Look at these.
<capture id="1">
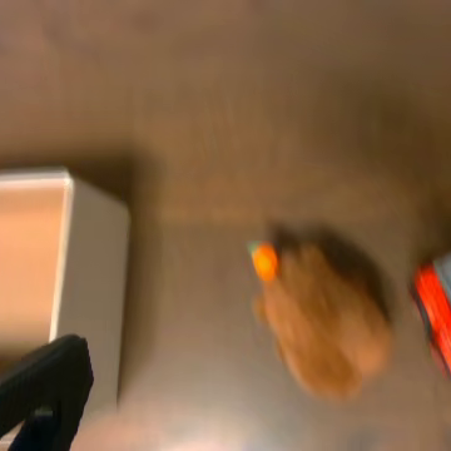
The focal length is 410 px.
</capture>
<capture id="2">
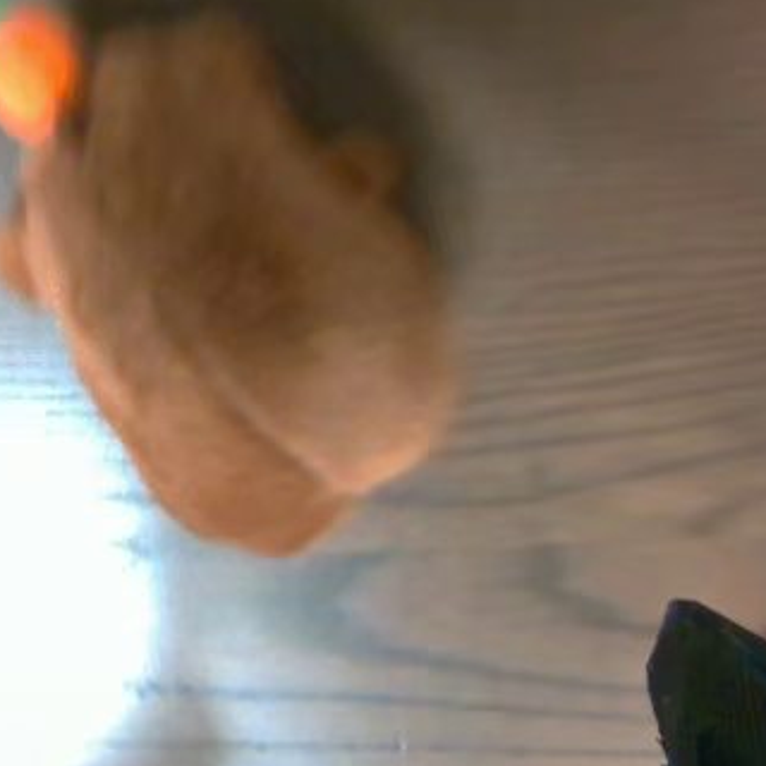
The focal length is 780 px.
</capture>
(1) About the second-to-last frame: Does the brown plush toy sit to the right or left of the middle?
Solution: right
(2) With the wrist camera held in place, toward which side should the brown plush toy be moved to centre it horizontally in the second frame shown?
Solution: right
